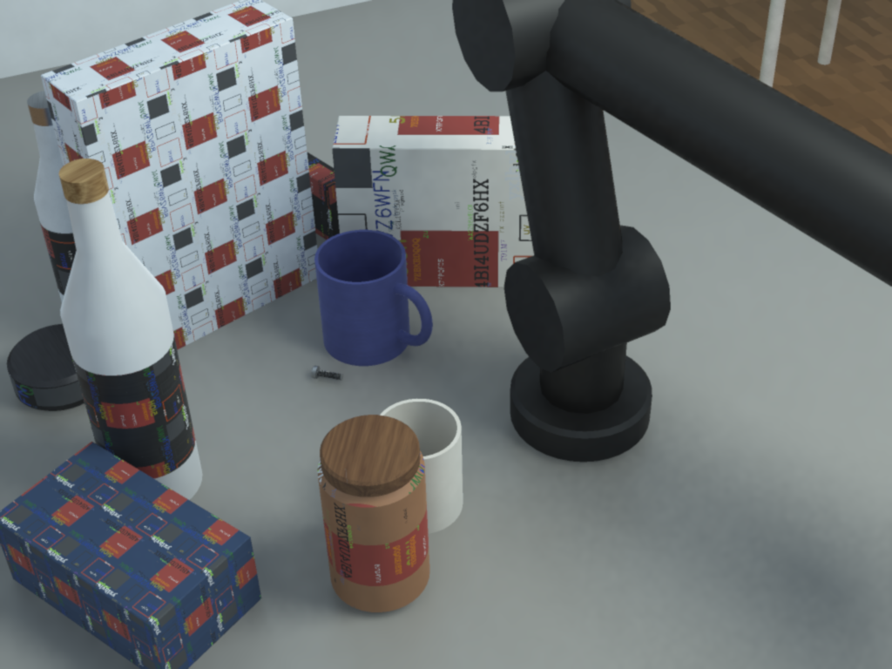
Need depth of the mug @ (x=367, y=307) from the camera. [millimetres] 1140
How far from the camera would you say the spot at (x=190, y=491) is (millimetres)? 1061
Tell me the distance between the spot at (x=192, y=632) and the can @ (x=44, y=370). [millimetres] 323
For this image, determine the depth of the box @ (x=435, y=193). [millimetres] 1199
distance from camera to the can @ (x=44, y=370) (millimetres)? 1136
How far does the spot at (x=212, y=252) sit from the mug @ (x=367, y=307) (millimetres)? 153
What's the distance from my viewpoint to the spot at (x=220, y=320) (millimetres)? 1224
